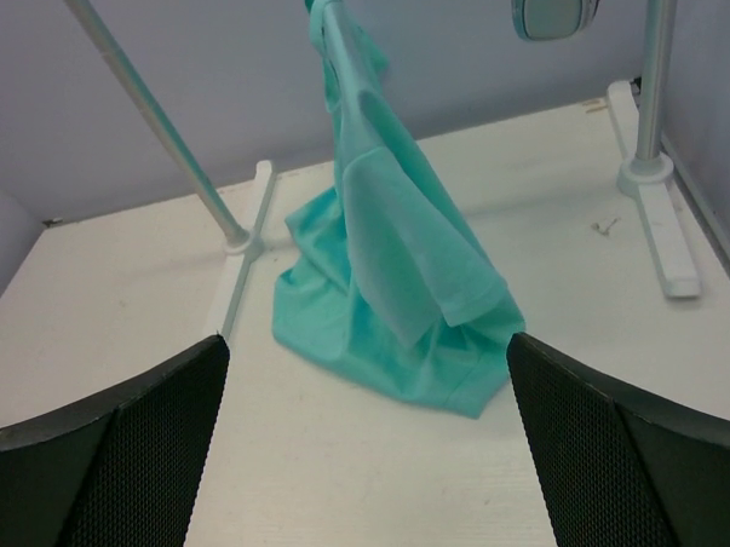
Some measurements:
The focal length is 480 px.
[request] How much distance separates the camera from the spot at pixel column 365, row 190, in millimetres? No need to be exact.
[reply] about 322 mm
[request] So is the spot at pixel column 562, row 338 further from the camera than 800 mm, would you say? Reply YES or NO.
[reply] NO
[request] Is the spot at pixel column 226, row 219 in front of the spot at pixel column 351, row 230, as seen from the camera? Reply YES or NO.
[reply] NO
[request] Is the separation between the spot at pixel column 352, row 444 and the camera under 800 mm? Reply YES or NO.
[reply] YES
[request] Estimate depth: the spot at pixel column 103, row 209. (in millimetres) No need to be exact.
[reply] about 994 mm
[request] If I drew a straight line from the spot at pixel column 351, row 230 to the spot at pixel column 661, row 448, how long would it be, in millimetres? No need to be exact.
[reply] about 299 mm
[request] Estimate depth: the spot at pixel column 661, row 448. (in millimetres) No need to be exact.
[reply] about 70 mm
